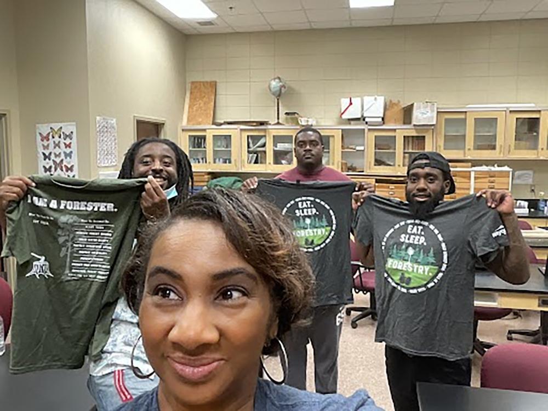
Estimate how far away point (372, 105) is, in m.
5.715
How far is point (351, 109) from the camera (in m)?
5.840
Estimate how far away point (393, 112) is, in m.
5.762
